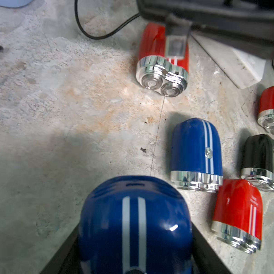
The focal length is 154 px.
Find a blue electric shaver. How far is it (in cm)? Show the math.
Location: (133, 213)
Endpoints: (78, 224), (191, 224)
Span in the image = 191 − 78 = 113 px
Actual span ≈ 5.0 cm
Distance from the camera = focal length × actual span ÷ span in the image = 154 × 5.0 ÷ 113 = 6.8 cm
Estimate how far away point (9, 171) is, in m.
0.11
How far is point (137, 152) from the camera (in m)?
0.15
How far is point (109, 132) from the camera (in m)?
0.14
